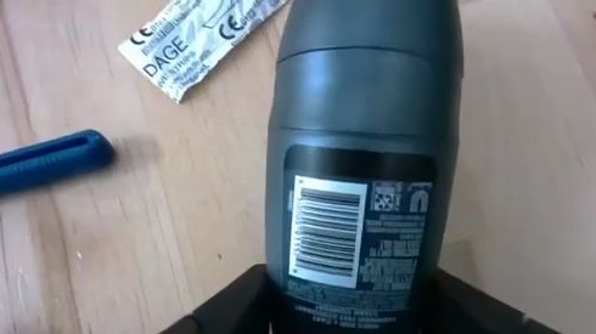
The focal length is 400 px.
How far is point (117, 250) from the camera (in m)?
0.115
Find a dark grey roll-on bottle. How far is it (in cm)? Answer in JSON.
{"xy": [361, 182], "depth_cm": 7.8}
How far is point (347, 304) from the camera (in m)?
0.085
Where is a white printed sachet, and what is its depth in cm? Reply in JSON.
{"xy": [203, 44], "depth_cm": 12.4}
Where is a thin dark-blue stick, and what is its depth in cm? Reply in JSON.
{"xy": [7, 170], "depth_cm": 11.3}
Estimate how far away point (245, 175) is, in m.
0.116
